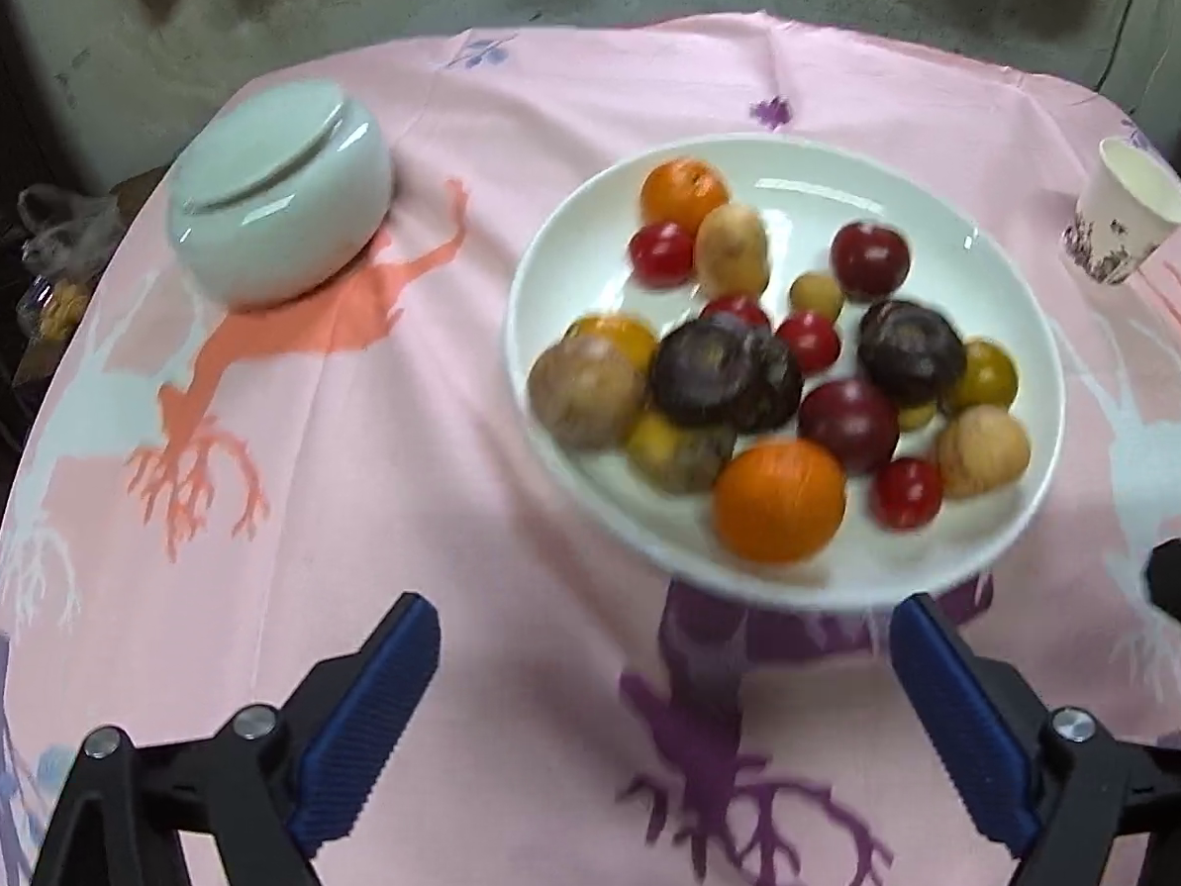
### A tally swapped the sizes of the two items. Which item, the pale green lidded bowl near [281, 196] or the orange near [780, 499], did it record as the large one? Format: JSON
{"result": "the orange"}

### To centre the orange near [780, 499] in the shot, which way should the camera pan, left or right? Format: JSON
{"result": "right"}

### Which would leave less of the scene visible when the robot holds it up to its camera, the pale green lidded bowl near [281, 196] or the orange near [780, 499]? Format: JSON
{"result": "the pale green lidded bowl"}

